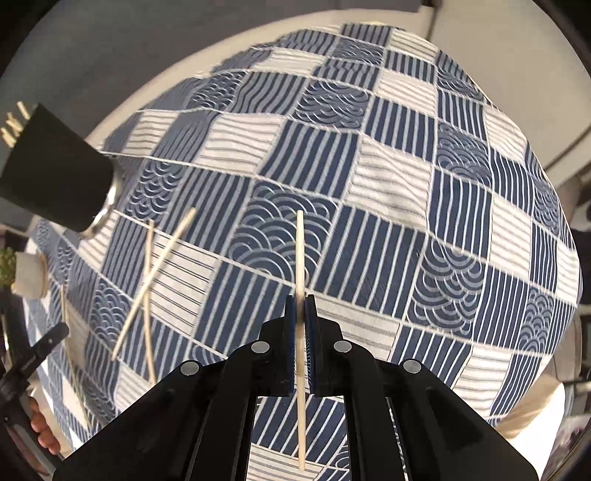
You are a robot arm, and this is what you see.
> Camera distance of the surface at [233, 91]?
8.8in.
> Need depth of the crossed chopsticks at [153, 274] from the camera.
7.3in.
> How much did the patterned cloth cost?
The photo can't tell that
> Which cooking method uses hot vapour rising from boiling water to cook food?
Steaming
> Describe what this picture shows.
A black gripper holds a thin pale stick above a round table covered with a blue and white patchwork-patterned cloth, with more sticks lying on it and a dark cup of sticks at the left.
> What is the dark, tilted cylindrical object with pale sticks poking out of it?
A cup or holder
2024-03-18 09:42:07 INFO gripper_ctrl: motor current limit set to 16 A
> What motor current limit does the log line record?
The motor current limit was set to 16 A.
